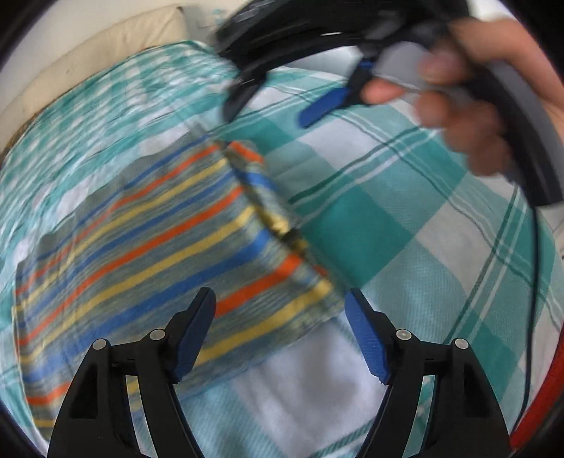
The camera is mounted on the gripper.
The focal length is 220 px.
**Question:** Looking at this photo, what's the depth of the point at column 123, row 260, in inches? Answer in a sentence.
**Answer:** The point at column 123, row 260 has a depth from the camera of 6.2 inches.

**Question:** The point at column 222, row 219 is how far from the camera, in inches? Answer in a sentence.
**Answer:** Seen from the camera, the point at column 222, row 219 lies at a depth of 7.0 inches.

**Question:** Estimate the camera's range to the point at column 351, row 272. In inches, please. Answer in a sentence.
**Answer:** The point at column 351, row 272 lies at roughly 5.9 inches from the camera.

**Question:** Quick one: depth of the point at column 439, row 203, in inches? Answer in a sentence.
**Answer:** As far as I can tell, the point at column 439, row 203 is 7.0 inches from the camera.

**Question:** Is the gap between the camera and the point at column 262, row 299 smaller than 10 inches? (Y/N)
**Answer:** Y

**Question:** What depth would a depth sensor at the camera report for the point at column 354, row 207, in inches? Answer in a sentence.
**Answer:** The depth at the point at column 354, row 207 is 7.2 inches.

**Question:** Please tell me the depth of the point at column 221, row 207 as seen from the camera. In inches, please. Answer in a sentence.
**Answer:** The estimated depth of the point at column 221, row 207 from the camera is 7.3 inches.

